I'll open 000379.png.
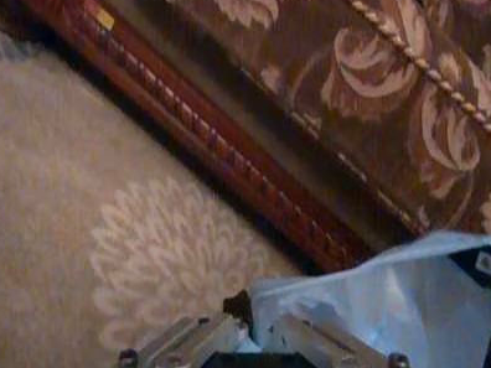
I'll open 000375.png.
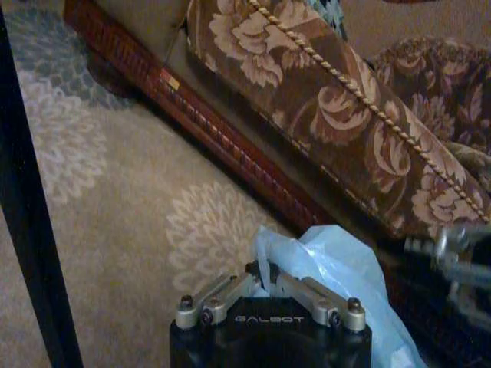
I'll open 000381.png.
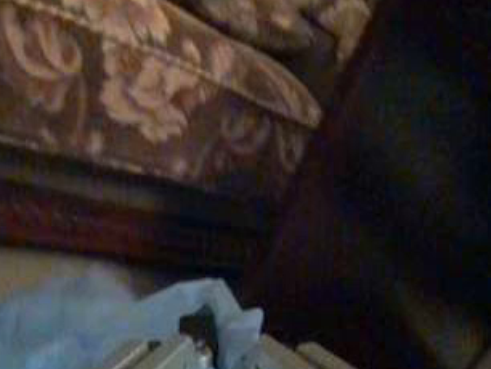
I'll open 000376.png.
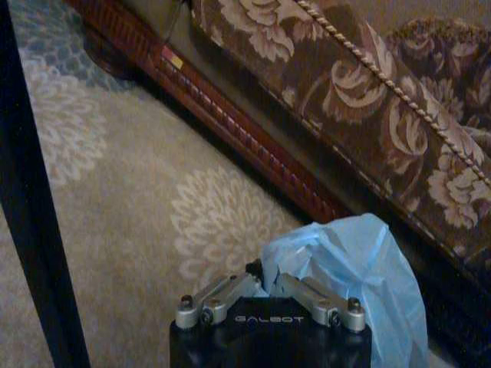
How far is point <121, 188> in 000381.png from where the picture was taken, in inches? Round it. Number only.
41
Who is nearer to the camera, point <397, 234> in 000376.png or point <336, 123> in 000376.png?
point <336, 123> in 000376.png
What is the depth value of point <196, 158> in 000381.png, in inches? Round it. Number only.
40
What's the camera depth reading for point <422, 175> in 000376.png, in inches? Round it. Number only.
24
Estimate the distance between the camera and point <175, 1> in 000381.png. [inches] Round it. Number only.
49
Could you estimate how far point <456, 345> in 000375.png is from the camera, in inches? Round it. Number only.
37
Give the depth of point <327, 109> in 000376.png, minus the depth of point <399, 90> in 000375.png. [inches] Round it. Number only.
-21
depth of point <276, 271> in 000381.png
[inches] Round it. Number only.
31
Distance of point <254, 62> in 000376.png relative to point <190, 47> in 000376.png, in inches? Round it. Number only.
8
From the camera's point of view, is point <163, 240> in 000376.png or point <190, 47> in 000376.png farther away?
point <190, 47> in 000376.png
